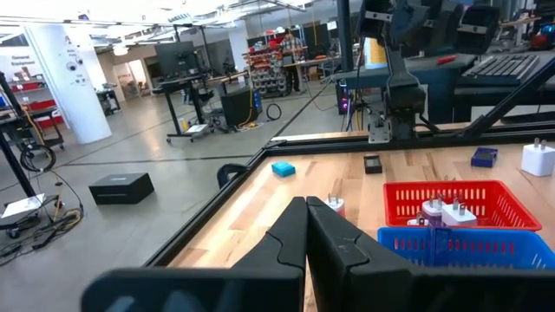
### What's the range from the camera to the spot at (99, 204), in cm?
278.3

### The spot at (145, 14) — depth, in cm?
472.5

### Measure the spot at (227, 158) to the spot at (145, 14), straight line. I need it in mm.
3304

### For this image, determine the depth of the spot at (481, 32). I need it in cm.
39.5

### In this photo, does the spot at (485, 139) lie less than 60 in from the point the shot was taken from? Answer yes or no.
yes

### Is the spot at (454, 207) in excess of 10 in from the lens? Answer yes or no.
yes

